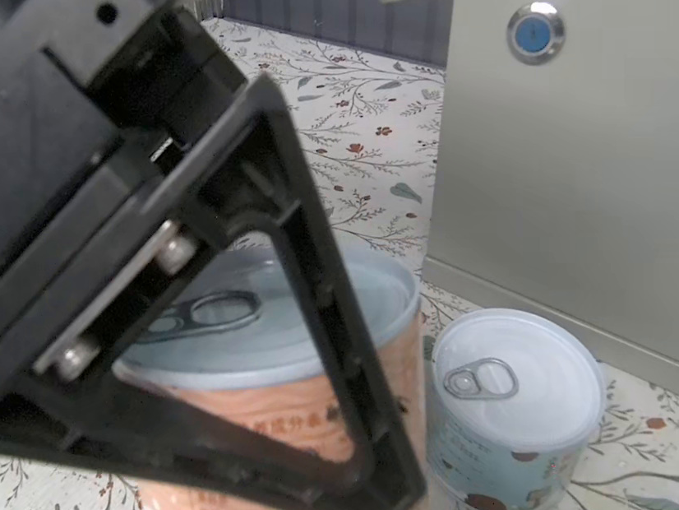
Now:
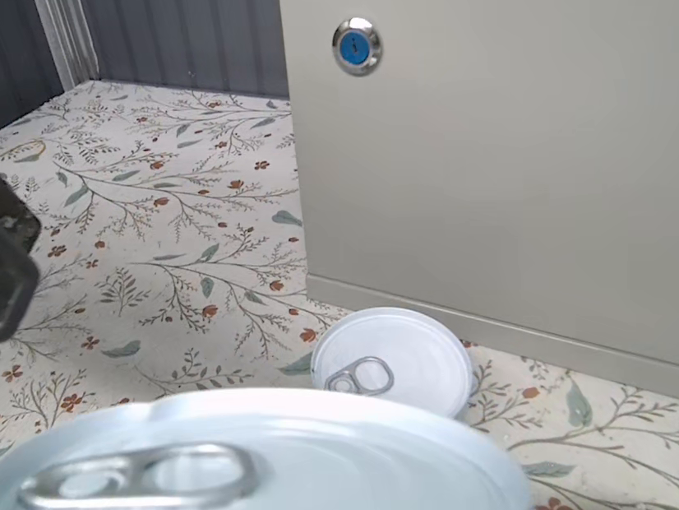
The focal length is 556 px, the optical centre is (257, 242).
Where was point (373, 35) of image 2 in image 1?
[557, 23]
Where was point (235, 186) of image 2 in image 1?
[354, 149]
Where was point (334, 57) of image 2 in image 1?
[507, 41]
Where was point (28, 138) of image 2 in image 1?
hidden
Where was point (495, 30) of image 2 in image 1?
out of view
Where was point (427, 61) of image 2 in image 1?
[615, 60]
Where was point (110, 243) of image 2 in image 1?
hidden
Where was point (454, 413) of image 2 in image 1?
[581, 436]
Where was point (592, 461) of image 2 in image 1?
out of view
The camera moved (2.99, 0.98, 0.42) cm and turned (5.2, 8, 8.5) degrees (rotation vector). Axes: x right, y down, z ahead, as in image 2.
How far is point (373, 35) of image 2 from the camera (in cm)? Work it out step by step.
Same point in image 1: (557, 23)
Lens distortion: small, but non-square pixels can throw off triangulation
Depth by eye: about 27.4 cm
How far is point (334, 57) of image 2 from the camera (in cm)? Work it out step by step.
Same point in image 1: (507, 41)
Lens distortion: small, but non-square pixels can throw off triangulation
Depth by eye: about 29.3 cm
